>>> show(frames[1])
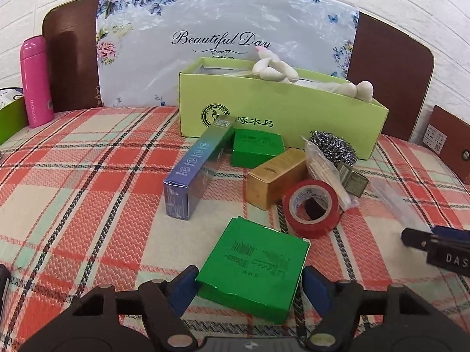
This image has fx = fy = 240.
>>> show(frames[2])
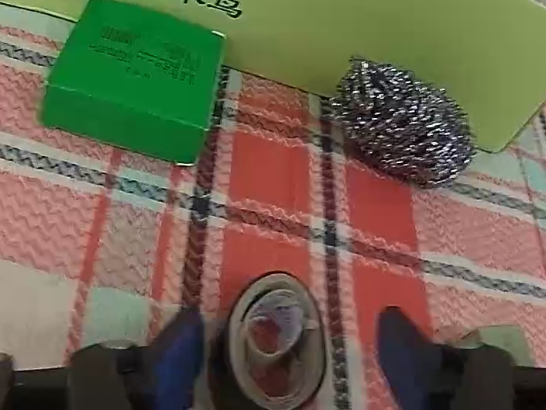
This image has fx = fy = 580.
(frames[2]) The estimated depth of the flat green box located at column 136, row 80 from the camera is twenty centimetres.
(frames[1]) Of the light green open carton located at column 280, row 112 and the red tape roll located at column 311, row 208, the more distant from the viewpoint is the light green open carton.
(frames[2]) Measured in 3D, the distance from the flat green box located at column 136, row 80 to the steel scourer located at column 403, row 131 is eleven centimetres.
